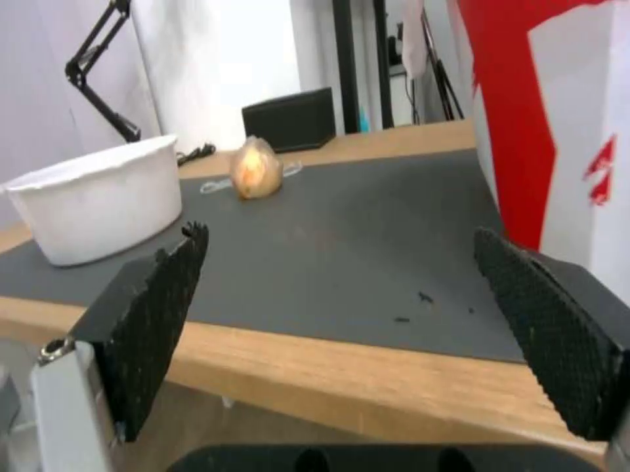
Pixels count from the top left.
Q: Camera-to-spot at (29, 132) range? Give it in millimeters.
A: The estimated depth of the spot at (29, 132) from the camera is 1104 millimeters.
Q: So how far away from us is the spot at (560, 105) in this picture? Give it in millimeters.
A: The camera's distance to the spot at (560, 105) comes out to 159 millimeters.
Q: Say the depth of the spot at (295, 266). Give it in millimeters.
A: Seen from the camera, the spot at (295, 266) lies at a depth of 346 millimeters.
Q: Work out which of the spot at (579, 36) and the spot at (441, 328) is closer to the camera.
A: Looking at the spot at (579, 36) and the spot at (441, 328), the camera sits closer to the spot at (579, 36).
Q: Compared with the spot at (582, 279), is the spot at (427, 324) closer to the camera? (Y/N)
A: N
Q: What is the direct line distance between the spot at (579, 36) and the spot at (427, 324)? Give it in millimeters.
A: As the crow flies, the spot at (579, 36) to the spot at (427, 324) is 157 millimeters.
